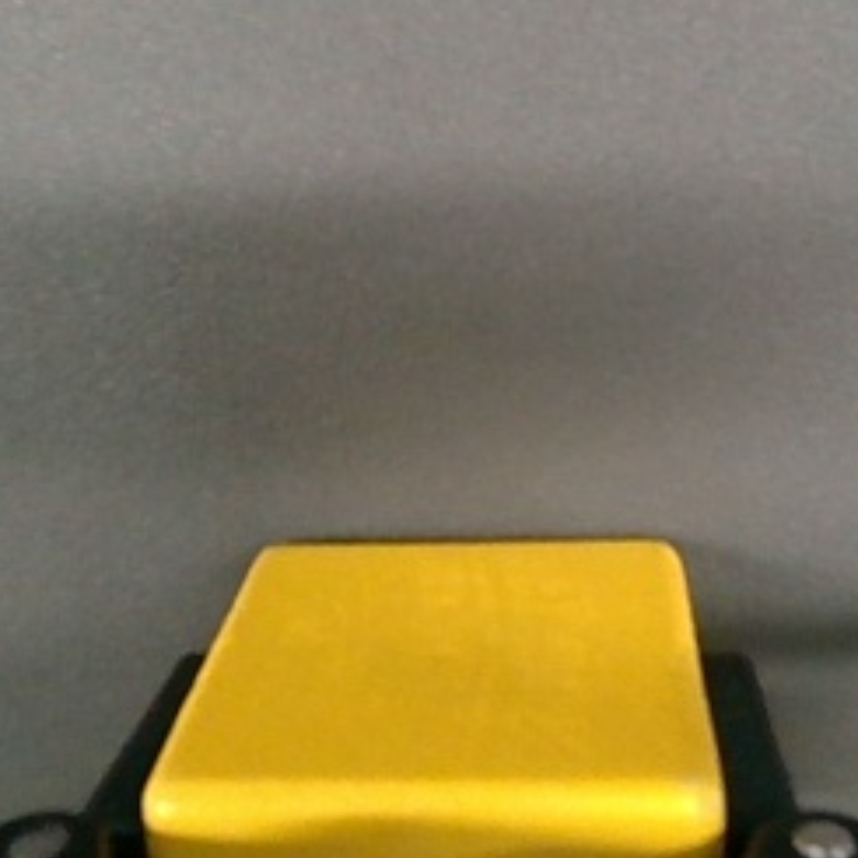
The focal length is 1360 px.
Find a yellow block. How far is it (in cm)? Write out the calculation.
Position in the image: (439, 772)
Opposite edges: (145, 819), (726, 819)
Apparent size = 726 − 145 = 581 px
Real size ≈ 4.9 cm
Distance from the camera = focal length × real size / apparent size = 1360 × 4.9 / 581 = 11.5 cm
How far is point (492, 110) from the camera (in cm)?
14.7
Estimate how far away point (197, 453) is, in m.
0.155
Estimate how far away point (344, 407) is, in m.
0.154
